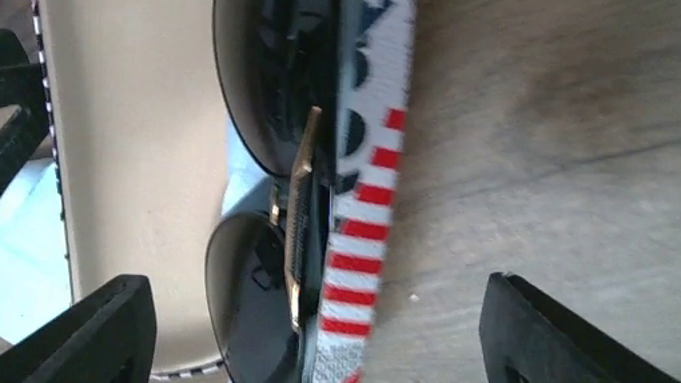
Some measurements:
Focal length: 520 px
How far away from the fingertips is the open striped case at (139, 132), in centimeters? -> 8.7 cm
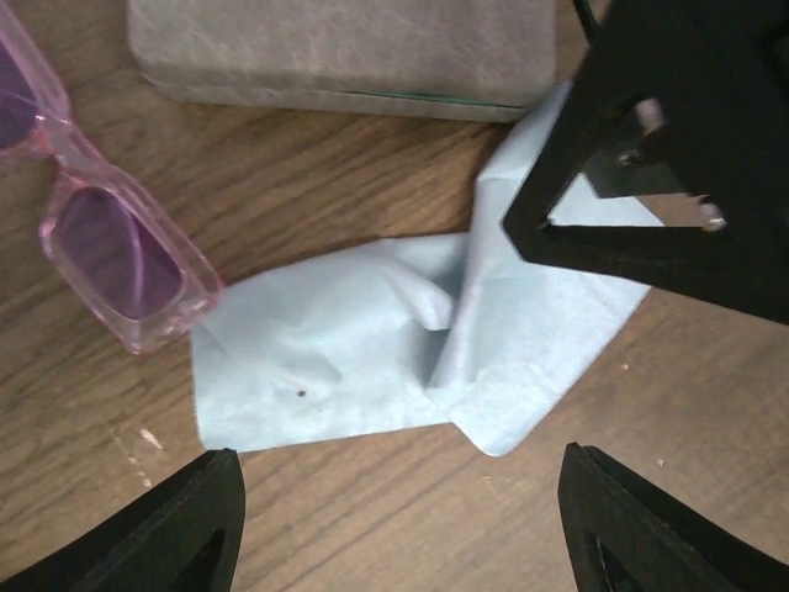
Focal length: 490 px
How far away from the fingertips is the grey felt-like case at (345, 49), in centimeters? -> 15.3 cm
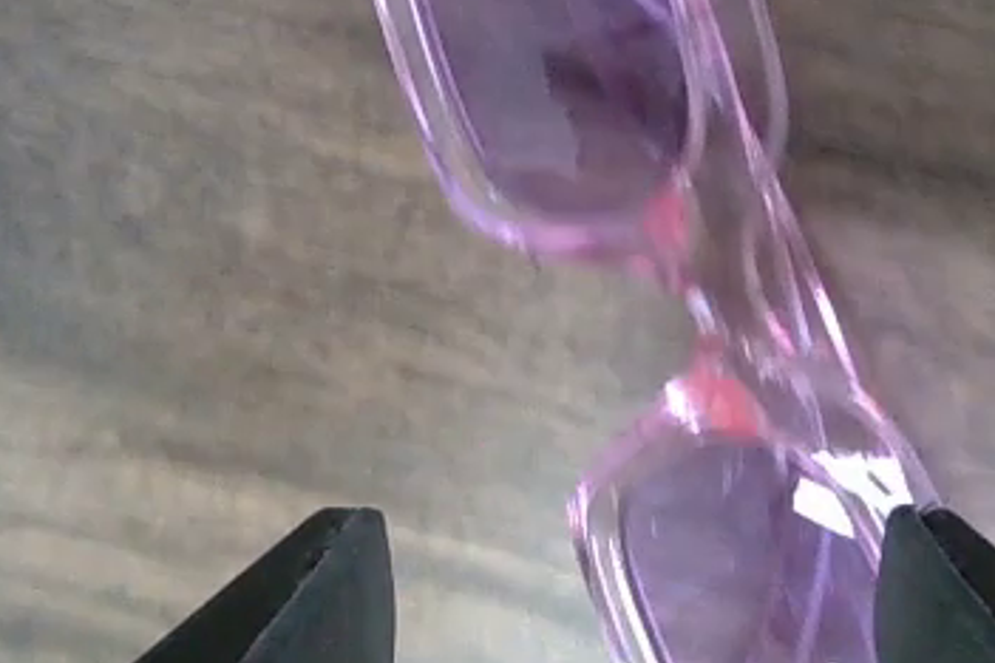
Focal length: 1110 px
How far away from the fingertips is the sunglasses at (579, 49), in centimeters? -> 6.9 cm
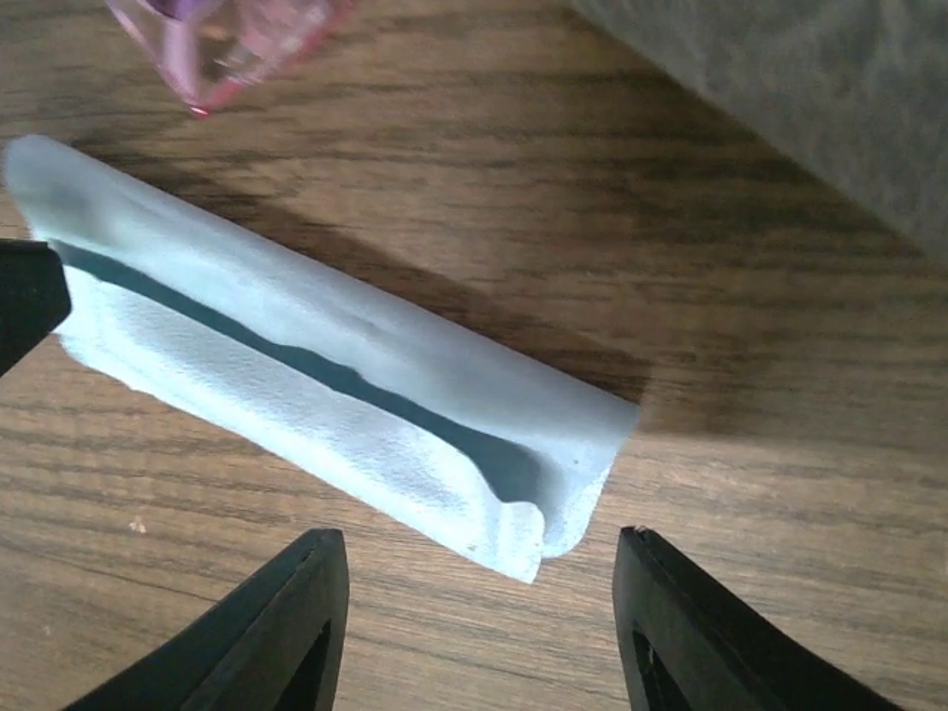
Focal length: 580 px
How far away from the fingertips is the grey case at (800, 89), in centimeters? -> 7.8 cm
